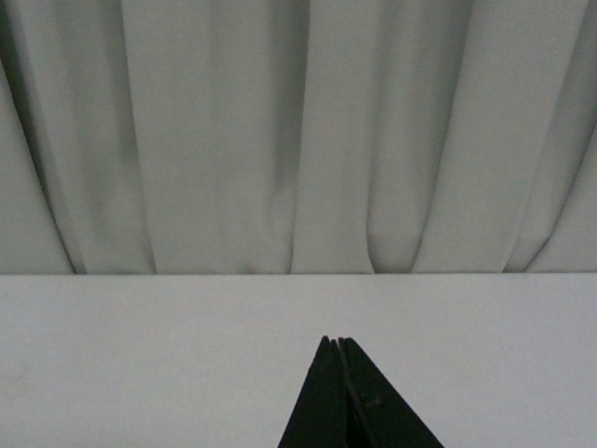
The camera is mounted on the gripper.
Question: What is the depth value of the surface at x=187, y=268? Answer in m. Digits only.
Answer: 0.558

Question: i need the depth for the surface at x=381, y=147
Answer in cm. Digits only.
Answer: 47.3

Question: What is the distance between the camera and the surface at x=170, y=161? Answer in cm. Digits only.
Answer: 46.6

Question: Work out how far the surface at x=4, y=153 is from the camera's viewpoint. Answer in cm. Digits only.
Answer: 46.4

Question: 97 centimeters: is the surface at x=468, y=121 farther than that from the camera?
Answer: No

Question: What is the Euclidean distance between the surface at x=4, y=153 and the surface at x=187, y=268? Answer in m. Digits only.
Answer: 0.208

